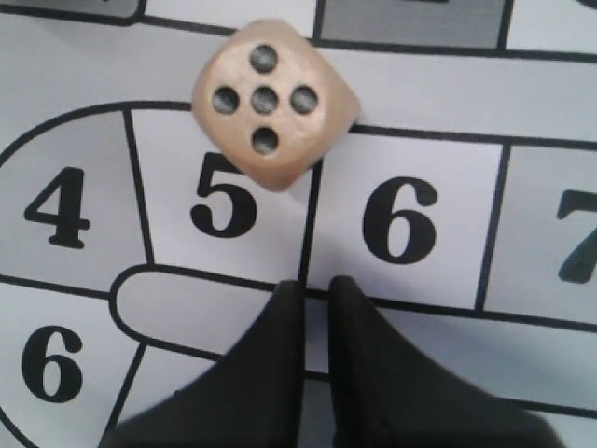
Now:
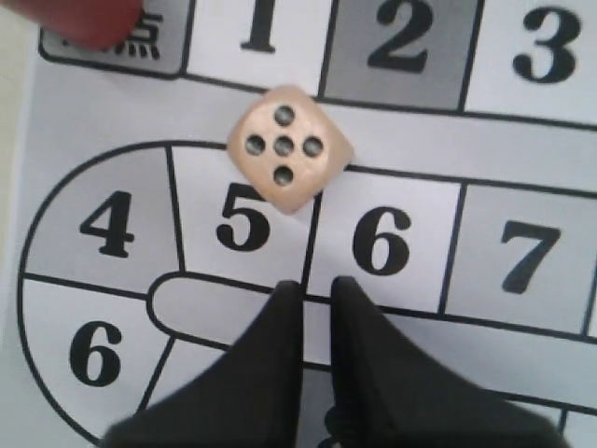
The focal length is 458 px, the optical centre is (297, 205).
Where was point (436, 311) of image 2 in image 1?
[472, 307]
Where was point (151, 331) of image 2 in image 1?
[117, 337]
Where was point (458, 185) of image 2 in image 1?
[499, 146]
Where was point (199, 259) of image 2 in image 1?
[169, 249]
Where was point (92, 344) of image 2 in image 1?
[48, 353]
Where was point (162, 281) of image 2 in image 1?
[127, 276]
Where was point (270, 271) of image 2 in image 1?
[260, 261]
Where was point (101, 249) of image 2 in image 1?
[51, 239]
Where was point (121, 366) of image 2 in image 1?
[83, 378]
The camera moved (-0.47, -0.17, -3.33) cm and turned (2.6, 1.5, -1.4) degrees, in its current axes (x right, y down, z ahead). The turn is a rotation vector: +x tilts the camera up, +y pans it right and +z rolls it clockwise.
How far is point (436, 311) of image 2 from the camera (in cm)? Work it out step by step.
Match in image 1: (472, 307)
Lens distortion: small
Corrected for the turn = (472, 307) rotated by (-2.6, -1.5, 1.4) degrees = (458, 332)
Parallax in x = 458 - 436 = 22 px
Pixels from centre = 458 - 297 = 161 px
Depth = (focal length · move right - pixels from centre · move ahead) / parallax = (458 · (-0.47) - 161 · (-3.33)) / 22 = (-215.26 - (-536.13)) / 22 = 320.87 / 22 = 14.6 cm
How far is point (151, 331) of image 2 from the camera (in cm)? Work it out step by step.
Match in image 1: (117, 337)
Lens distortion: small
Corrected for the turn = (117, 337) rotated by (-2.6, -1.5, 1.4) degrees = (97, 357)
Parallax in x = 97 - 151 = -54 px
Pixels from centre = 97 - 297 = -200 px
Depth = (focal length · move right - pixels from centre · move ahead) / parallax = (458 · (-0.47) - (-200) · (-3.33)) / (-54) = (-215.26 - 666) / (-54) = -881.26 / (-54) = 16.3 cm
